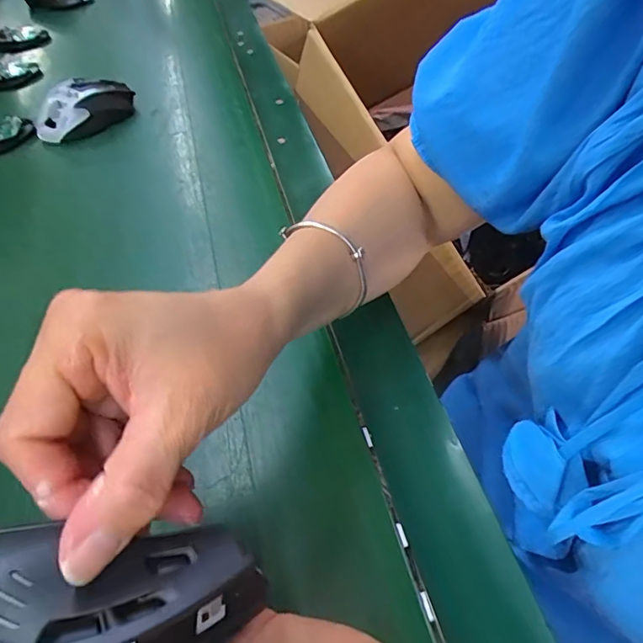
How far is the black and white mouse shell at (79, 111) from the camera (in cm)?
55.7
